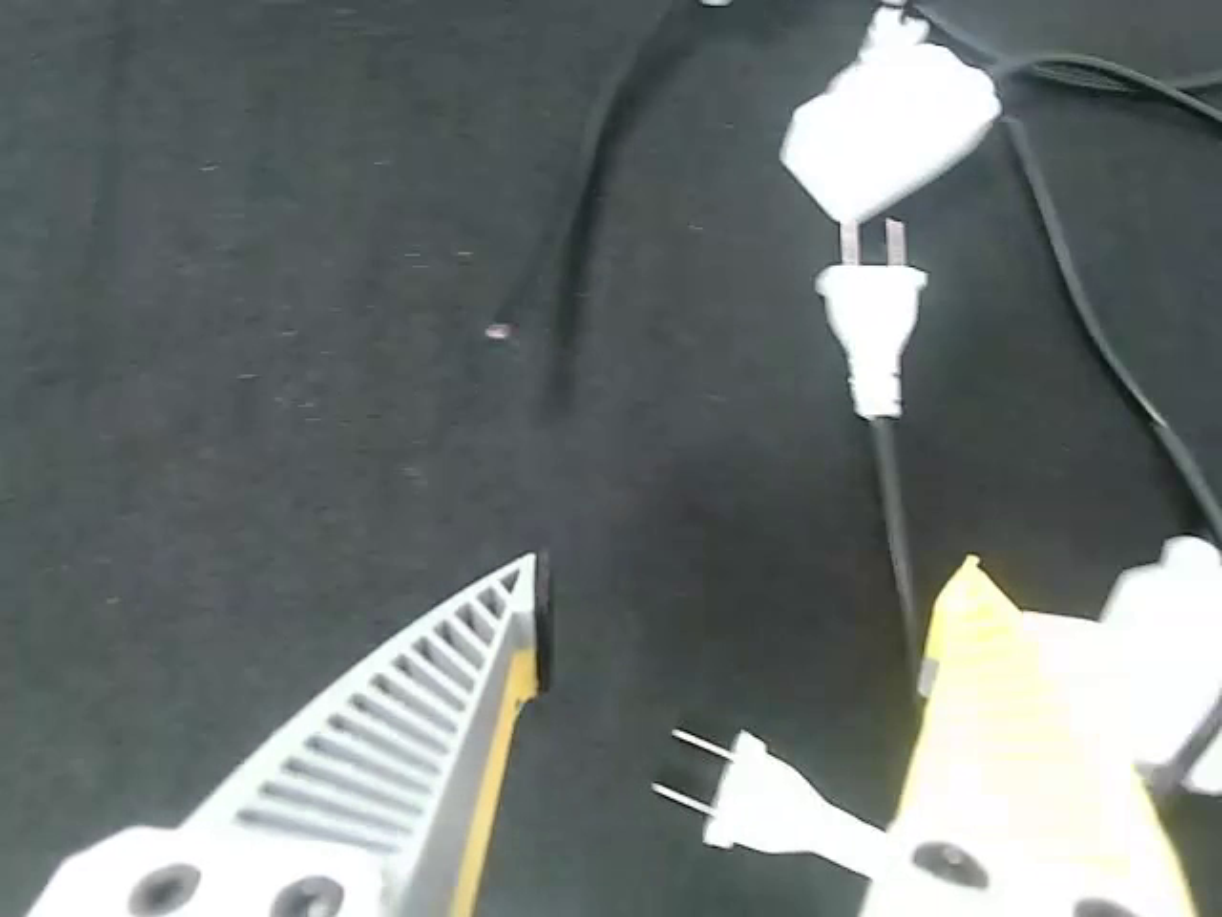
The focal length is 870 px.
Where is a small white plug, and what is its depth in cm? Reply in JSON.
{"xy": [871, 297], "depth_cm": 23.0}
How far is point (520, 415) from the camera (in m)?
0.22
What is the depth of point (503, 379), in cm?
22.3
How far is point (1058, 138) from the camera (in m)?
0.26
